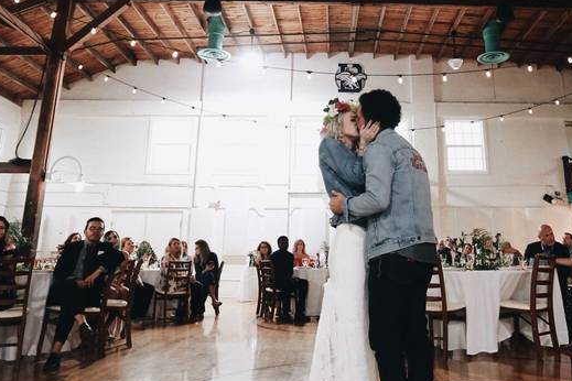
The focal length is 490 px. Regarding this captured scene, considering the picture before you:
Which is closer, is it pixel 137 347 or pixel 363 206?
pixel 363 206

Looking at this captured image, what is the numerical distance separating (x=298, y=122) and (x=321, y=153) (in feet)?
39.0

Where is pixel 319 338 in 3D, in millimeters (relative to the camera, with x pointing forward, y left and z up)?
(2072, -149, -589)

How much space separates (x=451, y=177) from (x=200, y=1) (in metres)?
8.02

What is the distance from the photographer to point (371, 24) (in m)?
12.4

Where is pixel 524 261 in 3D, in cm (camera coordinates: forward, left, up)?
(695, -351, -104)

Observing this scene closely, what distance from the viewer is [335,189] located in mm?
2090

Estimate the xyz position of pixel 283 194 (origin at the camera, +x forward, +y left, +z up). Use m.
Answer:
(13.53, -0.01, -0.05)

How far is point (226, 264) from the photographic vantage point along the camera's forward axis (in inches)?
534

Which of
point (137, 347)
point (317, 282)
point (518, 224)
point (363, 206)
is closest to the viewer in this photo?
point (363, 206)

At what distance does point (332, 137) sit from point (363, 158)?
0.21m

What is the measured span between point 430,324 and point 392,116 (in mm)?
3080

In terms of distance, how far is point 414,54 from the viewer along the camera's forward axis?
13.7 meters

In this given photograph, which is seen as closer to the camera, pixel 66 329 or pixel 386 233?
pixel 386 233

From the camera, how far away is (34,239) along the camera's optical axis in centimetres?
894

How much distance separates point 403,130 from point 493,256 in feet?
27.3

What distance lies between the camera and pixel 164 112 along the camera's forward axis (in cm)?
1427

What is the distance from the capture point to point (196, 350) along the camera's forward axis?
17.0 feet

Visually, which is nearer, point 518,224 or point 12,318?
point 12,318

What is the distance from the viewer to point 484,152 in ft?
43.9

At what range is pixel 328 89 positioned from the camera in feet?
45.4

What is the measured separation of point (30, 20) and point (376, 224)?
11597 millimetres

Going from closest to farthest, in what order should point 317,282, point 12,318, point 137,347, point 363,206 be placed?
point 363,206 → point 12,318 → point 137,347 → point 317,282
